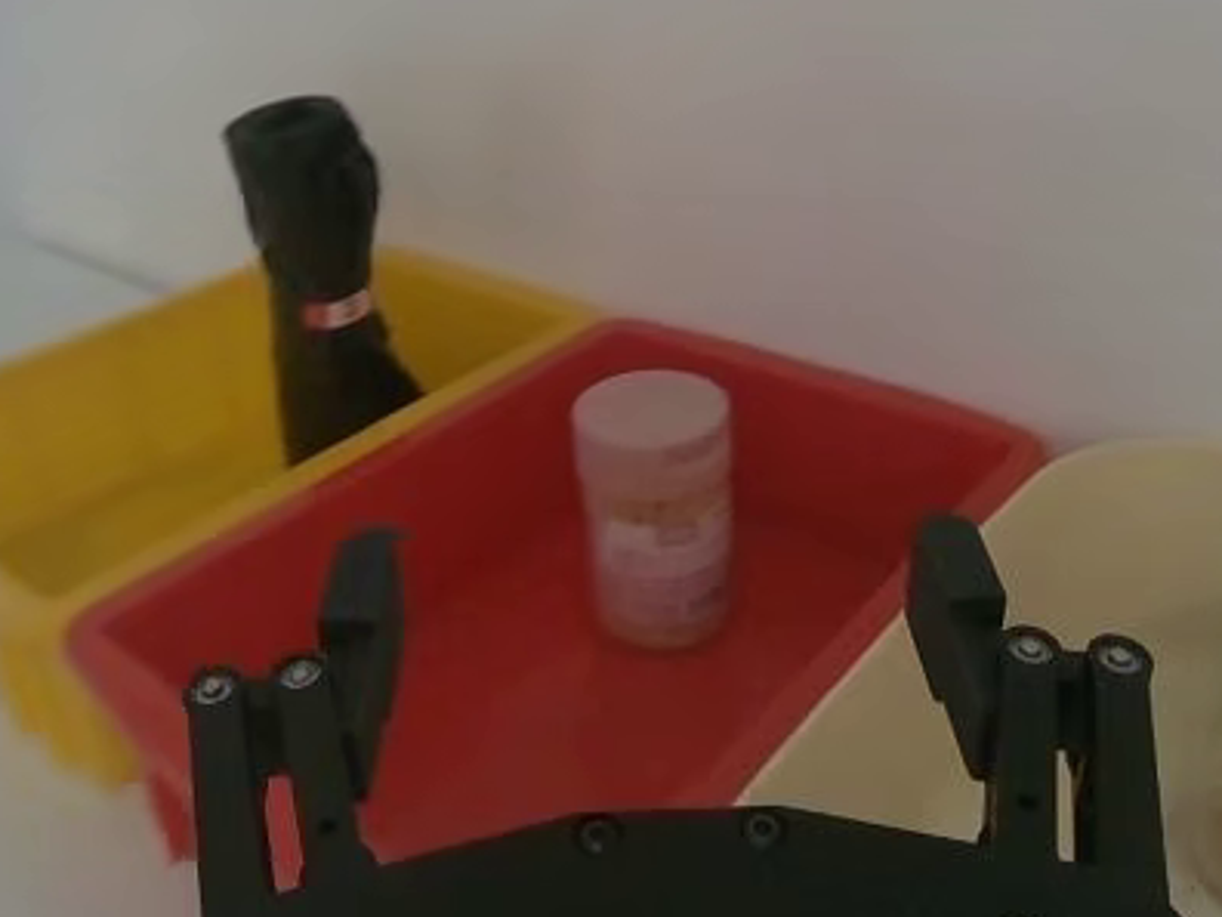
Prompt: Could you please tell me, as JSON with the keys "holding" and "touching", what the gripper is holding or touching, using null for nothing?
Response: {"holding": null, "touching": null}

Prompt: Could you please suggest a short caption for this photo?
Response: Gripper above colourful plastic bins

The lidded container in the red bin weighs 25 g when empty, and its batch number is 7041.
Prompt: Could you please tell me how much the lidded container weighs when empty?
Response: The lidded container weighs 25 g when empty.

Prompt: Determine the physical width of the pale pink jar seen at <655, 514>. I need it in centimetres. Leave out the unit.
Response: 5

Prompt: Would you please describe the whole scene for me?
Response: A black two-fingered gripper is open in front of a red plastic bin with a pale, round lidded container standing inside it. To the left is a yellow bin holding a dark, bundled object with a small red and white band, and to the right is a cream-coloured container. A plain, pale wall is behind them.

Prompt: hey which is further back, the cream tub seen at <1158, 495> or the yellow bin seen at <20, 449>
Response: yellow bin

